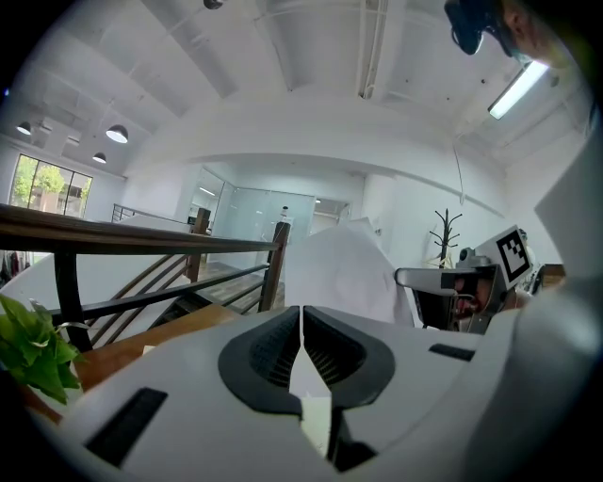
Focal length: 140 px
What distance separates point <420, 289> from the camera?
13.9 centimetres.

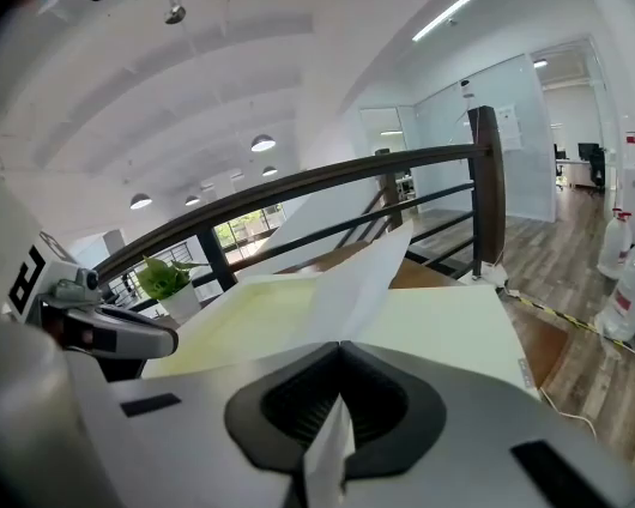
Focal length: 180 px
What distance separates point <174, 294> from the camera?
39.2 centimetres.

